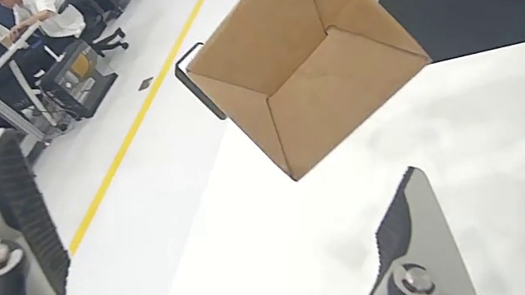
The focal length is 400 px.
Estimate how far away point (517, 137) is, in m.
0.484
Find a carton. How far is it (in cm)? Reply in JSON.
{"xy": [306, 69], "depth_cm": 19.5}
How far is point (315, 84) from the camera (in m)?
0.193
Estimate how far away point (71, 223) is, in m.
2.346
